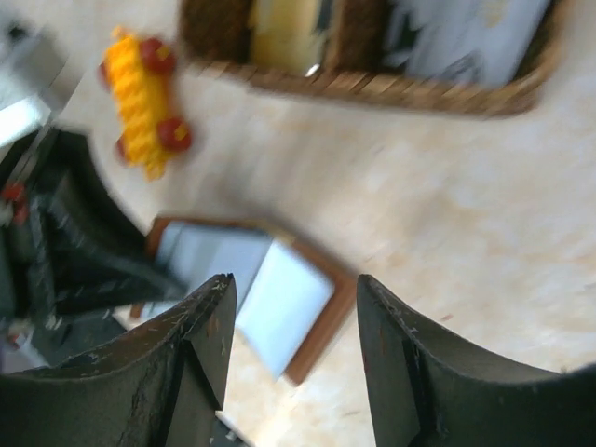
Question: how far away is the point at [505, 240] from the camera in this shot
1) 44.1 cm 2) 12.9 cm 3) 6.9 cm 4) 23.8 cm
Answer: 4)

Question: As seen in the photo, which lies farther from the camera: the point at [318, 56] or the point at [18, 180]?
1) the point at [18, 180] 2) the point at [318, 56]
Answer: 2)

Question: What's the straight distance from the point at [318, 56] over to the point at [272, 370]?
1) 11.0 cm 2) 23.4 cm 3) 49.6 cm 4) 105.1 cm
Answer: 2)

